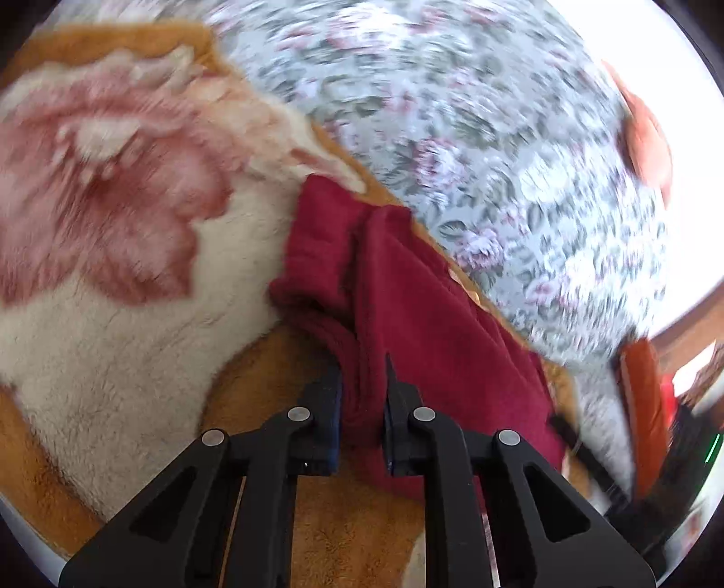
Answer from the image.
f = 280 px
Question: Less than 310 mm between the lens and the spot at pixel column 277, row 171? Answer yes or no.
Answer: yes

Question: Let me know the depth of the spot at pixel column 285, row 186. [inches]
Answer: 8.4 in or so.

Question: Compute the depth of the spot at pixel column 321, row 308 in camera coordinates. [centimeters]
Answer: Somewhere near 14.0 cm.

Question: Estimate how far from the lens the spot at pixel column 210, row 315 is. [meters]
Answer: The camera is 0.117 m from the spot at pixel column 210, row 315.

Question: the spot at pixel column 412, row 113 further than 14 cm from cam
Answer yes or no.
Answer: yes

